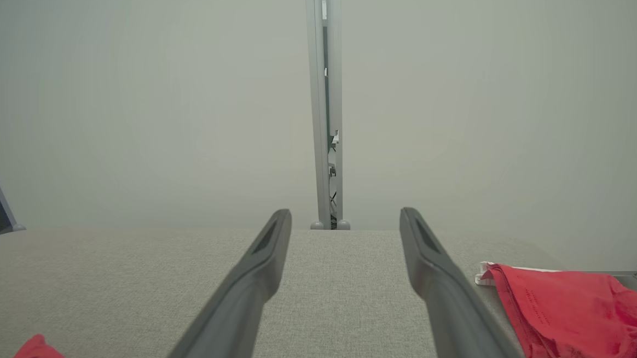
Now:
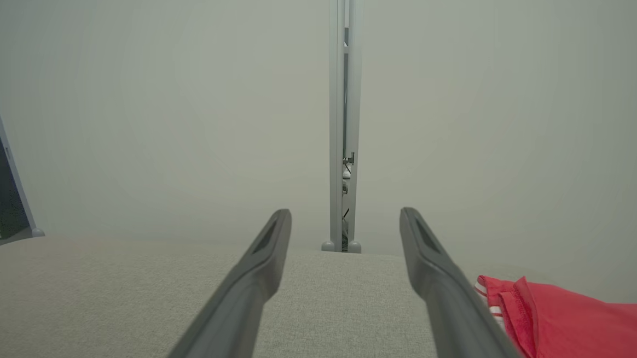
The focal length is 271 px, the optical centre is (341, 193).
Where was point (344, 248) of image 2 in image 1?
[333, 227]
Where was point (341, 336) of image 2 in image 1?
[327, 306]
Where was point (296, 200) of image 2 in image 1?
[283, 182]
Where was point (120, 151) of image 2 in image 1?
[97, 140]
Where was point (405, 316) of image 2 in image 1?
[390, 285]
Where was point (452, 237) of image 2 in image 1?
[439, 212]
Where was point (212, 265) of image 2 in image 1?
[197, 247]
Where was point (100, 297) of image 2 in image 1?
[82, 283]
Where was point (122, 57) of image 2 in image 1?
[90, 40]
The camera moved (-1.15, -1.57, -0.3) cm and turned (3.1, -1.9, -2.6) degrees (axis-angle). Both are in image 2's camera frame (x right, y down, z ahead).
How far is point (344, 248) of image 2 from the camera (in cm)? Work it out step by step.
In image 1: (333, 227)
Lens distortion: small
With the camera's turn undone = (333, 227) rotated by (-3.1, 1.9, 2.6) degrees = (340, 242)
Shift in y = 242 − 248 = -6 px, too small to triangulate
Estimated depth ≈ 80.9 cm
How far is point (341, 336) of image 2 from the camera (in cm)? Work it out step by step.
In image 1: (327, 306)
Lens distortion: small
With the camera's turn undone = (327, 306) rotated by (-3.1, 1.9, 2.6) degrees = (330, 323)
Shift in y = 323 − 336 = -13 px
Pixels from centre = 323 − 193 = 130 px
Depth = (focal length × move down − pixels from centre × move ahead) ÷ shift = (271 × (-1.57) − 130 × (-0.3)) ÷ (-13) = (-425.47 − (-39)) ÷ (-13) = -386.47 ÷ (-13) = 29.7 cm
